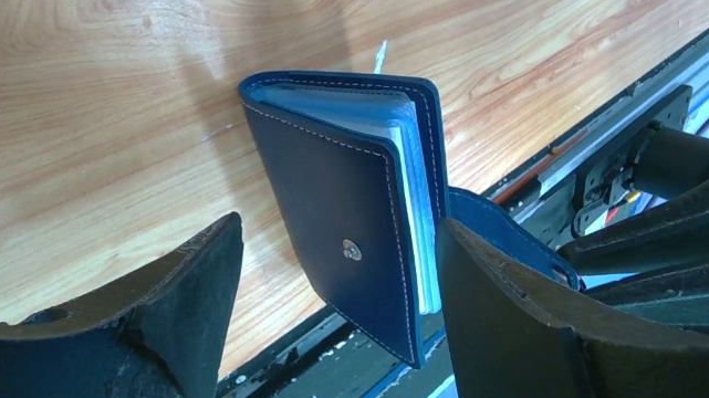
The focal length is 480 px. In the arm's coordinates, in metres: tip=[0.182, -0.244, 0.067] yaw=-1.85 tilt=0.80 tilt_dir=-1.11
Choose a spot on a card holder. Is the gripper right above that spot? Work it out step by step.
Card holder: pixel (345, 127)
Where the gripper would land: (248, 168)
Gap right in the picture ≈ 0.001 m
Gap up in the picture ≈ 0.033 m
Picture right, in the arm's axes = (cos(yaw), sin(yaw)) = (cos(-1.85), sin(-1.85)) = (-0.276, -0.961)
Picture up, in the arm's axes = (-sin(yaw), cos(yaw)) = (0.961, -0.276)
Move = gap right × picture right + gap up × picture up = 0.001 × (-0.276, -0.961) + 0.033 × (0.961, -0.276) = (0.031, -0.010) m
Target = tip + move = (0.182, -0.244) + (0.031, -0.010) = (0.213, -0.254) m
Length of the move = √(0.031² + (-0.010)²) = 0.033 m
Lined up (within 0.02 m)? 0.033 ≥ 0.02, so no
